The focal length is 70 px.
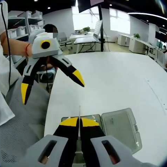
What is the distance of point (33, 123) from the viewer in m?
0.196

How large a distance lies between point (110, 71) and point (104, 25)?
4756 millimetres

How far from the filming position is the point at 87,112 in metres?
0.250

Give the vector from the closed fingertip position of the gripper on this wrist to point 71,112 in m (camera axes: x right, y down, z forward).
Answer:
(-0.041, 0.041, 0.130)

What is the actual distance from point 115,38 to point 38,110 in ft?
17.267

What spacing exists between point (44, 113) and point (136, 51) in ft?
13.552

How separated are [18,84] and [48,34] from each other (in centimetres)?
20.4

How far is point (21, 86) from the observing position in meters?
0.128

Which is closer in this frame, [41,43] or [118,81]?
[41,43]

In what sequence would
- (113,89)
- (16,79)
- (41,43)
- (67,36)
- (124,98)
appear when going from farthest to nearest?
(67,36)
(113,89)
(124,98)
(16,79)
(41,43)

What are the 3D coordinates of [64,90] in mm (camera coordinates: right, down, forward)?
(-90, 33, 336)

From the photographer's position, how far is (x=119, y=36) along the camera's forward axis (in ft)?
11.075

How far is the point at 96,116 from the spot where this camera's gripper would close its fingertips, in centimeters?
9.0

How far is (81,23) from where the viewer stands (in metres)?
3.233

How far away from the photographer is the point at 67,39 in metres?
3.393

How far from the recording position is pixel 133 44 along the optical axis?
2595 mm

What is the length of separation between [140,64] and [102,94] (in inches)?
20.98

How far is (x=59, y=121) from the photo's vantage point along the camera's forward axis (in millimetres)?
226

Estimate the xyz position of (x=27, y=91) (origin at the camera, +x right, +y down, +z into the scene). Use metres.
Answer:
(-0.128, 0.018, 0.132)

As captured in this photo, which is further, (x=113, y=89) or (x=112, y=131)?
(x=113, y=89)

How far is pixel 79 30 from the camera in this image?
2578 millimetres

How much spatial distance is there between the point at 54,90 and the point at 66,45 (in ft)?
13.340

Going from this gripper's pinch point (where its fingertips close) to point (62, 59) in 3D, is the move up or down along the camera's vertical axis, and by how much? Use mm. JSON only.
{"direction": "up", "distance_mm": 136}

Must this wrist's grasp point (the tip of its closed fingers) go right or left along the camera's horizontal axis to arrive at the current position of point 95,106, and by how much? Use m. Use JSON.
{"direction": "right", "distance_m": 0.049}

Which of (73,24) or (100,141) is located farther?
(73,24)

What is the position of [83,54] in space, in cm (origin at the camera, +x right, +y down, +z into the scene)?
(-0.3, -28.1, 66.6)

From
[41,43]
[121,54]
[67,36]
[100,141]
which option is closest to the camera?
[100,141]
